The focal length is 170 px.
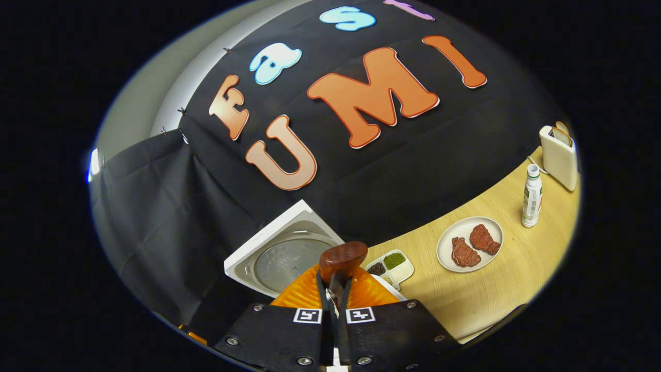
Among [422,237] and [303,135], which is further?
[303,135]

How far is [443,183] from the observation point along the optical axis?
541 millimetres

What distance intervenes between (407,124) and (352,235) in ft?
2.017

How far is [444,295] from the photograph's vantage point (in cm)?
25.3

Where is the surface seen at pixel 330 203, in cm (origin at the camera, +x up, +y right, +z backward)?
(-7.1, -1.0, -72.4)

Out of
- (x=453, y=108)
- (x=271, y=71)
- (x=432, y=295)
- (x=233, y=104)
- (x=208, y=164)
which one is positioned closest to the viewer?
(x=432, y=295)

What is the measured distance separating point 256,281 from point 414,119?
0.683 meters

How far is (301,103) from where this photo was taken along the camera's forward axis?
53.9 centimetres

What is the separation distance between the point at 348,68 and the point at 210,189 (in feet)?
3.119

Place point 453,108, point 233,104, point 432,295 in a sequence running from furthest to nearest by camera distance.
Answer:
point 233,104 → point 453,108 → point 432,295

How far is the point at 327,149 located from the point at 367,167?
0.170 metres

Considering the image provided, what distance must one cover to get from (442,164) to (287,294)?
637 millimetres

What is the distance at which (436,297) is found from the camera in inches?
10.42

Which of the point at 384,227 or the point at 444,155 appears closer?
the point at 444,155

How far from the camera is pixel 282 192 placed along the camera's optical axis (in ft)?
2.531

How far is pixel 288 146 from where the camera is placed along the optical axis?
2.106 ft

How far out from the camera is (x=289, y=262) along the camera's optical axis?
291 mm

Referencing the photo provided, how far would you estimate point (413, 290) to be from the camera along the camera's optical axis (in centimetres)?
33.6

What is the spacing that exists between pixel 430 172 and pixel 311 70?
62.9cm

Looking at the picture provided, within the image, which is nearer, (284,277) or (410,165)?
(284,277)

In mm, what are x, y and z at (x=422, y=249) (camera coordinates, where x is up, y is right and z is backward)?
(-228, 301, -460)

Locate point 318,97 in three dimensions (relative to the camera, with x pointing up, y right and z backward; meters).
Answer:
(0.373, -0.049, -0.509)

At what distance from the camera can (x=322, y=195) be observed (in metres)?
0.716
